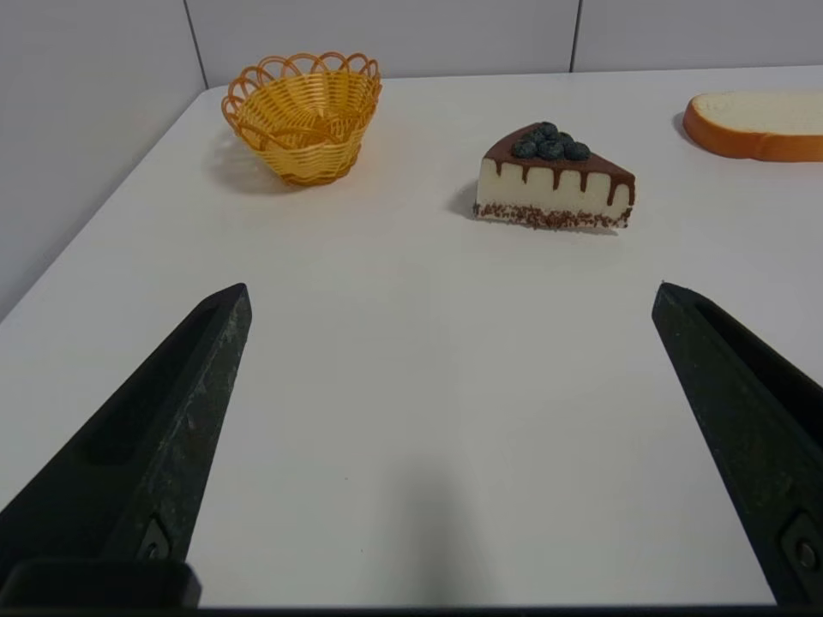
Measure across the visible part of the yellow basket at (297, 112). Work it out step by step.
Actual size ~ 10.5 cm
Opposite edges: (229, 123), (372, 115)
Size in pixels = sqrt((372 - 229)**2 + (123 - 115)**2) = 143 px
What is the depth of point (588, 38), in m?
0.57
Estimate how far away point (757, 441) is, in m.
0.09
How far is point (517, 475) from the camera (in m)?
0.22
